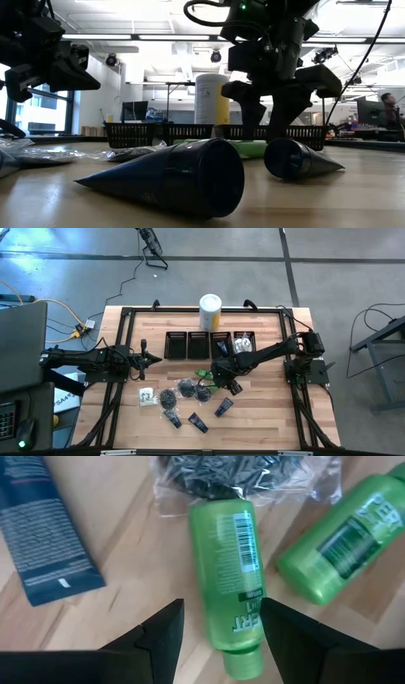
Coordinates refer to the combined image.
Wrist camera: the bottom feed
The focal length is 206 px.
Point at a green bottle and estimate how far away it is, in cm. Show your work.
Pixel: (229, 576)
Opposite edges: (200, 594), (263, 585)
Span in pixels = sqrt((263 - 200)^2 + (594 - 585)^2) = 64 px
Real span ≈ 3.5 cm
Distance = focal length * real span / span in pixels = 206 * 3.5 / 64 = 11.3 cm
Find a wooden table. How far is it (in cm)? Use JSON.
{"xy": [126, 538], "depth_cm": 13.0}
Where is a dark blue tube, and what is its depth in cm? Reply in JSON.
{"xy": [44, 526], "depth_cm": 11.4}
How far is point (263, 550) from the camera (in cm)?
13.6
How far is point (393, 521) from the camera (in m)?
0.118
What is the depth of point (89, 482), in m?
0.127
